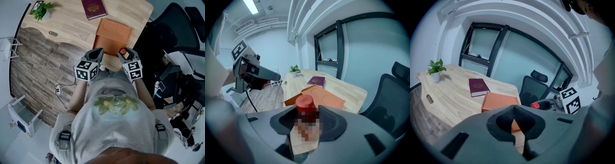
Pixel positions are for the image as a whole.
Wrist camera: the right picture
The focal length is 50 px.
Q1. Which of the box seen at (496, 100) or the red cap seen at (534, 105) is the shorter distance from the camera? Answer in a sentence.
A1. From the camera's viewpoint, the closer of the box seen at (496, 100) and the red cap seen at (534, 105) is the red cap.

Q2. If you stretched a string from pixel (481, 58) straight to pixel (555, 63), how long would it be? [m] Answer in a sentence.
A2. The direct distance between pixel (481, 58) and pixel (555, 63) works out to 1.948 meters.

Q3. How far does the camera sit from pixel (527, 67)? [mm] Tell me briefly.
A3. Pixel (527, 67) is at a depth of 1066 millimeters.

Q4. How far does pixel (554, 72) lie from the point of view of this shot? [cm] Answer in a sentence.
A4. The estimated depth of pixel (554, 72) from the camera is 113.7 centimeters.

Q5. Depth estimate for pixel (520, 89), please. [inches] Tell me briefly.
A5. Measured from the camera, pixel (520, 89) is 49.7 inches away.

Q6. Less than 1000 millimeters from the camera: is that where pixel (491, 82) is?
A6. Yes.

